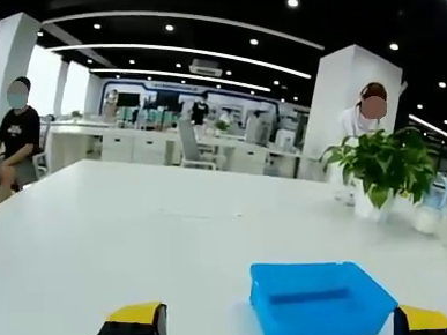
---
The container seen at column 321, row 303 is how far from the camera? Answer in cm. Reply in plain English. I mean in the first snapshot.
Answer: About 29 centimeters from the camera.
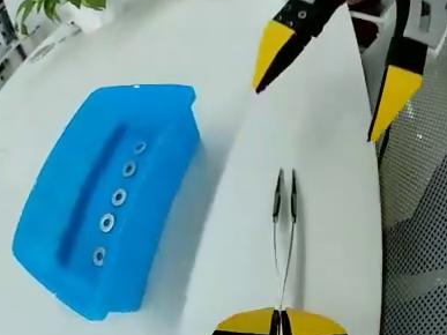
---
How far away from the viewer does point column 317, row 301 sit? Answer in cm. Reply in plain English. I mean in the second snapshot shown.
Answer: I'd say 13 centimeters.
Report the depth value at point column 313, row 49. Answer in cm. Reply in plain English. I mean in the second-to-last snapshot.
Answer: It's about 368 centimeters away.
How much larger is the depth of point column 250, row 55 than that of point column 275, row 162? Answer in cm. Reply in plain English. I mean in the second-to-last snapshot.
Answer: My estimate is 80 centimeters.
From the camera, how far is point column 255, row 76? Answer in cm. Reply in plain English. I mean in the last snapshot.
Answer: Depth: 16 centimeters.
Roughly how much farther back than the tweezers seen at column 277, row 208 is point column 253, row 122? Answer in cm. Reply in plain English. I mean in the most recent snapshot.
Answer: Point column 253, row 122 is 5 centimeters farther back.
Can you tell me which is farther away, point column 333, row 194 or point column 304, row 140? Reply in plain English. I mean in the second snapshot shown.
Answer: Point column 304, row 140, I'd say.
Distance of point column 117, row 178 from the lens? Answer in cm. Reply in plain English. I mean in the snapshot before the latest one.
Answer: Point column 117, row 178 sits about 82 centimeters away.
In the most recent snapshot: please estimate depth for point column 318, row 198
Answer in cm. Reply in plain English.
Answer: Looks like 17 centimeters.
